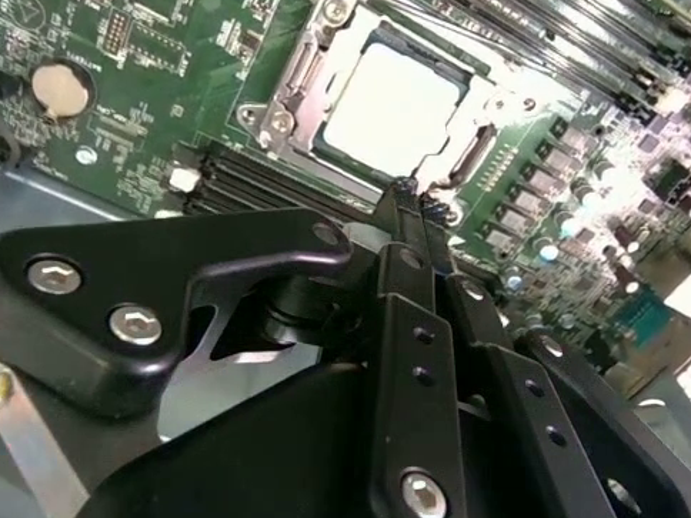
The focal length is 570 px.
Question: In this picture, how far from the camera is pixel (653, 10)?
Answer: Pixel (653, 10) is at a depth of 19.7 cm.

Question: Work out how far pixel (464, 116) is from the camera's viewpoint.
Answer: Pixel (464, 116) has a depth from the camera of 21.4 cm.

Question: Work out how far pixel (403, 154) is from the camera's viewpoint.
Answer: In this image, the depth of pixel (403, 154) is roughly 22.1 cm.

